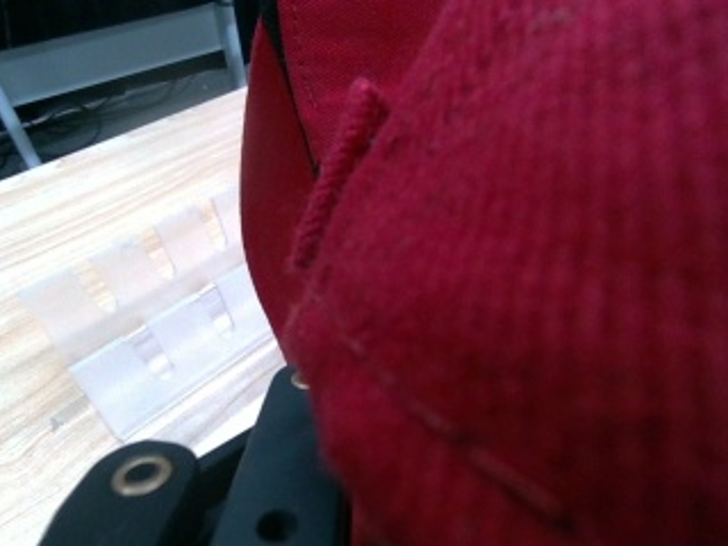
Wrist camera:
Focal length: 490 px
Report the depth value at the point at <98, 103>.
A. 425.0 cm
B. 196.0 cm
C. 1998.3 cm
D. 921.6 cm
B.

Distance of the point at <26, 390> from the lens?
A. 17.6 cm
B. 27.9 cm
B.

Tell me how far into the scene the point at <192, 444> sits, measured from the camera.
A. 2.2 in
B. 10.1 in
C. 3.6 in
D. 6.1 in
B.

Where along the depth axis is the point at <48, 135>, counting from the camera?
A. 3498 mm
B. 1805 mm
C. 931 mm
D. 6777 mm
B.

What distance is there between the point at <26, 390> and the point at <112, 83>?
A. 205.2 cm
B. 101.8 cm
A.

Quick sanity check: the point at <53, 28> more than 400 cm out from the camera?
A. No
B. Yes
A.

